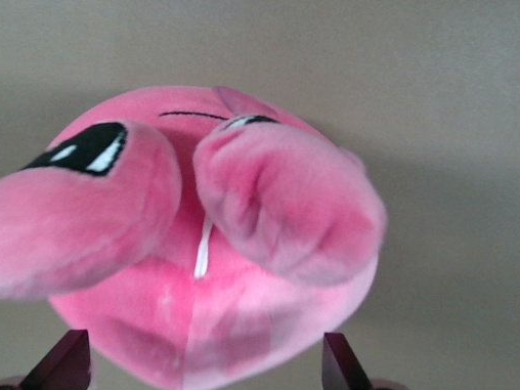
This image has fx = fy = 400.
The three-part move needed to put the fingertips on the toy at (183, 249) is 0.6 cm left, 4.7 cm up and 3.2 cm back.
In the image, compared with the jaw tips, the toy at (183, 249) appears higher.
